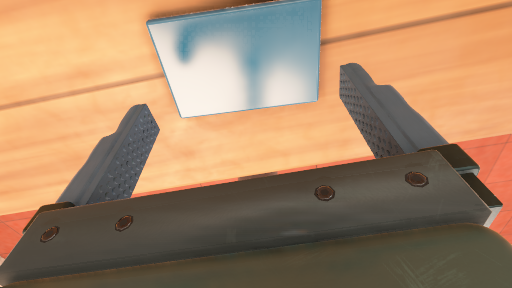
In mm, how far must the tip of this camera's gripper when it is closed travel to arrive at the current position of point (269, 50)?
58

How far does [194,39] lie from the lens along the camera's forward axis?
180mm

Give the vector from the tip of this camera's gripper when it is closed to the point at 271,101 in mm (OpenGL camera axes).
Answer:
(20, 9, -63)

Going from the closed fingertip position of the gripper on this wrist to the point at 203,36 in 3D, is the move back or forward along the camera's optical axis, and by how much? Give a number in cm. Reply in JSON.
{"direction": "forward", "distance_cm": 2.8}

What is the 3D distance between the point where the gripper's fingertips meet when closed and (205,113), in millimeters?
76

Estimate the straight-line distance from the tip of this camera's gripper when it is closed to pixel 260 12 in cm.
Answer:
6.6

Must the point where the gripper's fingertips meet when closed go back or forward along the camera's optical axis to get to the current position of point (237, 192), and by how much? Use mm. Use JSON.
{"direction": "back", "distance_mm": 85}

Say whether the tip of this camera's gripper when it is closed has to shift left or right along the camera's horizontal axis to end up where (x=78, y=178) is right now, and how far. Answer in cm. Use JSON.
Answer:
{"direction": "left", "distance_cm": 6.5}

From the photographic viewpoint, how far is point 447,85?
0.218 m

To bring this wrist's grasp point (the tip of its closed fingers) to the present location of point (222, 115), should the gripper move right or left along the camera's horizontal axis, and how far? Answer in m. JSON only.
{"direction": "left", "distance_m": 0.023}

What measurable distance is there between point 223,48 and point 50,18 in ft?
0.391

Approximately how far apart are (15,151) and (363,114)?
31.0 centimetres

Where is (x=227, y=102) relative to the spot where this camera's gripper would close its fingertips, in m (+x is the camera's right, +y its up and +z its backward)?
(-0.016, 0.008, -0.062)

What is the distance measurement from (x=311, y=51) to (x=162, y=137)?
0.153 meters

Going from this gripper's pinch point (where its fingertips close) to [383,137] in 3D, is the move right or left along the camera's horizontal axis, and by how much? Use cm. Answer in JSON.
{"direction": "right", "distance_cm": 5.6}

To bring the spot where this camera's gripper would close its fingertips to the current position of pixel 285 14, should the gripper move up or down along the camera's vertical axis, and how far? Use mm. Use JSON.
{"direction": "up", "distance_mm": 61}

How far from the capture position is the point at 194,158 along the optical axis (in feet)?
0.854

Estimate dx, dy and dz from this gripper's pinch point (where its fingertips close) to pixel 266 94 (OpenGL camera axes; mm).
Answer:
(16, 14, -58)

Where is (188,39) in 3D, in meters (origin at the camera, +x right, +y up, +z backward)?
(-0.047, 0.073, -0.180)

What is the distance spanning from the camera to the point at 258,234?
5.5cm
